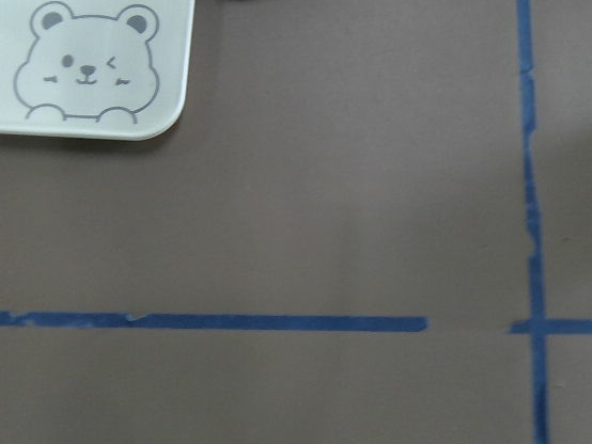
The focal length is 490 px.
the camera and the surface at (411, 240) more than 0.6 m apart?
A: No
B: Yes
=> A
How far away does the surface at (265, 186) sit from the point where this was shot?
A: 0.340 m
B: 0.178 m
C: 0.093 m
D: 0.648 m
=> A
depth of the surface at (187, 186)
A: 0.158 m
B: 0.724 m
C: 0.074 m
D: 0.339 m
=> D
